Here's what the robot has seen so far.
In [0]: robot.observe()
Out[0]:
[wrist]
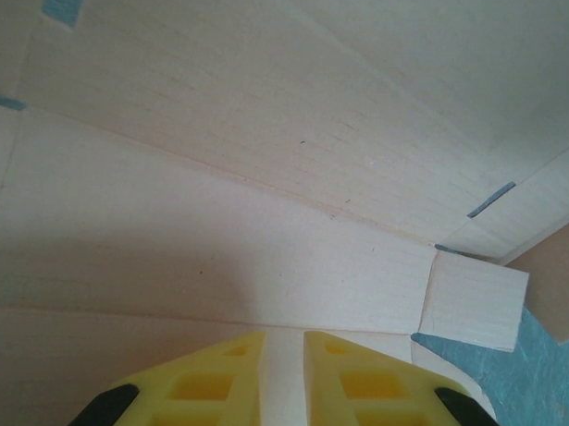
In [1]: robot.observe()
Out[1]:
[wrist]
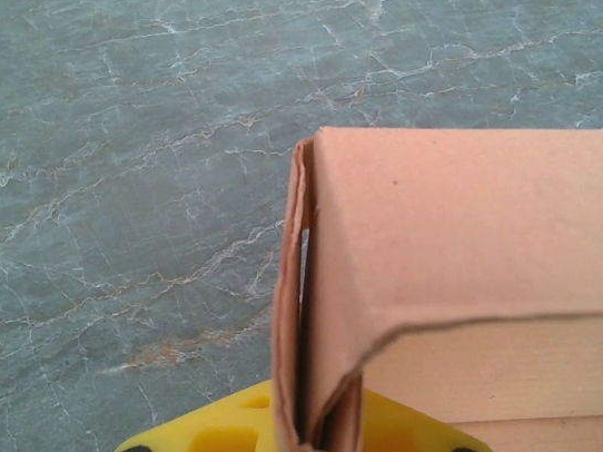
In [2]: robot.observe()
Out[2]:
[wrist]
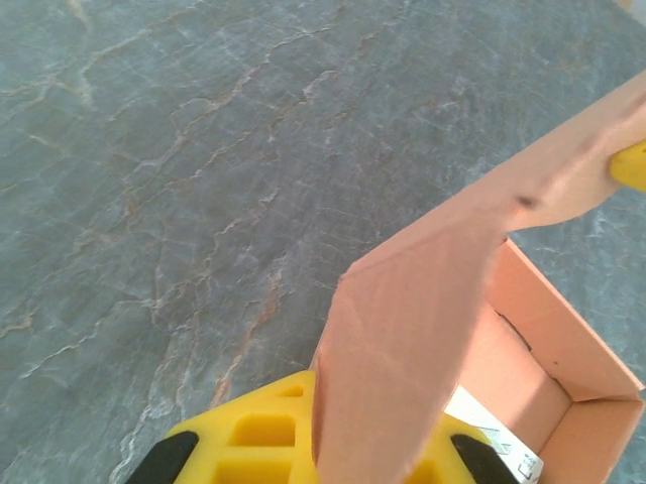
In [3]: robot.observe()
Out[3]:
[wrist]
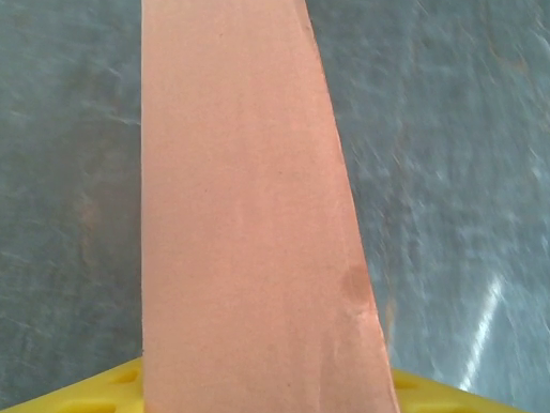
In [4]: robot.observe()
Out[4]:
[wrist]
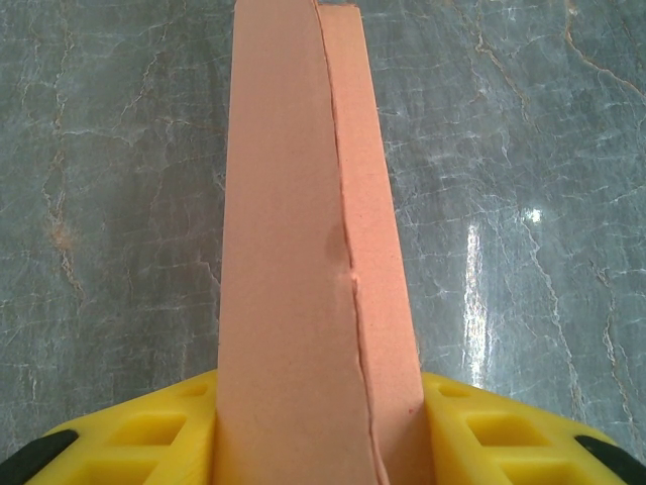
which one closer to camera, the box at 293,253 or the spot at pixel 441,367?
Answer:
The box at 293,253
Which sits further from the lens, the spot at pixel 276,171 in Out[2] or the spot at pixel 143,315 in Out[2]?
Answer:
The spot at pixel 276,171 in Out[2]
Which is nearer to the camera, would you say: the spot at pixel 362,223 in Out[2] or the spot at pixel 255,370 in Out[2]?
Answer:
The spot at pixel 255,370 in Out[2]
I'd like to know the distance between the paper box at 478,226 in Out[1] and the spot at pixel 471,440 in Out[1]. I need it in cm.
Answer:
Roughly 3.4 cm
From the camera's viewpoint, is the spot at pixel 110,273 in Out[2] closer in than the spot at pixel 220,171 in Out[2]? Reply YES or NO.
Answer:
YES
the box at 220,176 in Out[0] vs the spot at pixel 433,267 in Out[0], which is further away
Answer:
The spot at pixel 433,267 in Out[0]
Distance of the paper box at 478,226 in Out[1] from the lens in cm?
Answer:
Roughly 5.4 cm
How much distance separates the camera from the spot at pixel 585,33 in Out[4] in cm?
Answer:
Roughly 27.3 cm
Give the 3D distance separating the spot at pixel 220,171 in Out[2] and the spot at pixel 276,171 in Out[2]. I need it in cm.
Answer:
Roughly 3.4 cm
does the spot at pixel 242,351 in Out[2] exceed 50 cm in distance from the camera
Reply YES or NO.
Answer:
NO
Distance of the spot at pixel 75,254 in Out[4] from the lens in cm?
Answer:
Roughly 20.0 cm
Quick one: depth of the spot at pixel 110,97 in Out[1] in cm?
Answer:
Roughly 24.6 cm
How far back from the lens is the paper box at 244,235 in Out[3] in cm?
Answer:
Roughly 7.5 cm
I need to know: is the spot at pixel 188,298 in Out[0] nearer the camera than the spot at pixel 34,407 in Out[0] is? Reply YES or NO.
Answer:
NO
